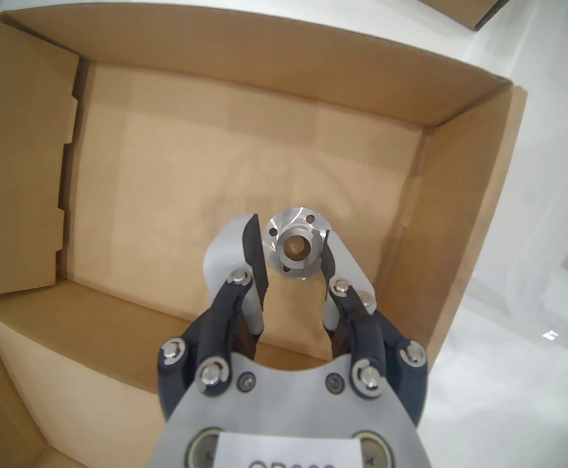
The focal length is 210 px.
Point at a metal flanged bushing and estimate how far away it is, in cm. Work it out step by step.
Location: (294, 234)
Edges: (286, 276), (302, 207)
Size in the image = sqrt((302 - 286)**2 + (276 - 207)**2) = 71 px
Actual size ~ 4.9 cm
Depth = focal length * actual size / size in the image = 210 * 4.9 / 71 = 14.5 cm
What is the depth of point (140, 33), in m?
0.120
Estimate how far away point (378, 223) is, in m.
0.165
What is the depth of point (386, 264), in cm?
16.8
